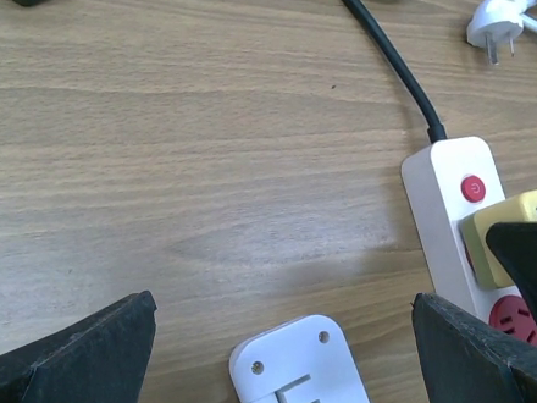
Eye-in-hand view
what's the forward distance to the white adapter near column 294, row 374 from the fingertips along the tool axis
0.012 metres
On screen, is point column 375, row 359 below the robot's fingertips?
yes
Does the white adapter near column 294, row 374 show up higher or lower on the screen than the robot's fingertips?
lower
